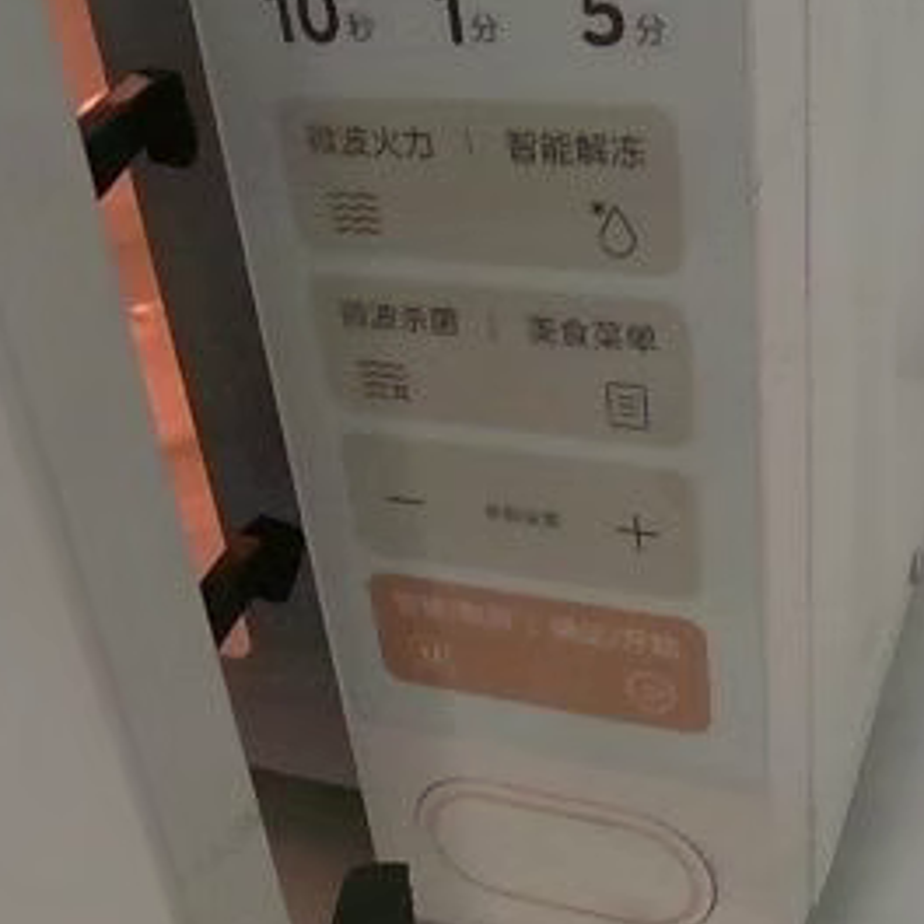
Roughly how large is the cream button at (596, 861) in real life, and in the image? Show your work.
Real size ≈ 5.6 cm
Edge pixels: (422, 821), (712, 888)
Size in pixels = √((712 - 422)² + (888 - 821)²) = 298 px
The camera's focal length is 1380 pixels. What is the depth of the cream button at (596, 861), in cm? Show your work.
Depth = focal length · real size / size in pixels = 1380 · 5.6 / 298 = 25.9 cm
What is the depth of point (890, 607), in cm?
31.3
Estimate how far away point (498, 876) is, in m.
0.259
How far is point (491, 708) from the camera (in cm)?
23.6
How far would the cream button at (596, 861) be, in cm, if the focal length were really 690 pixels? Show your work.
Depth = focal length · real size / size in pixels = 690 · 5.6 / 298 = 13.0 cm
